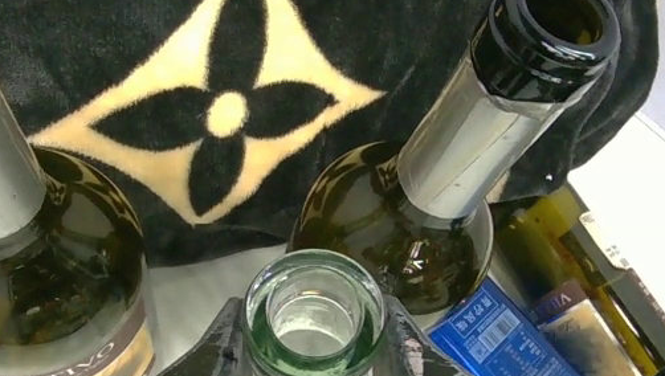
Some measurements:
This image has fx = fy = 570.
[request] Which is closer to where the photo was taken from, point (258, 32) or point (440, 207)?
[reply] Point (440, 207) is closest.
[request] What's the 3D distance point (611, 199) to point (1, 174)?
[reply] Roughly 0.484 metres in a straight line.
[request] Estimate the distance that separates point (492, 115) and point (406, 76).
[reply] That's roughly 0.160 metres.
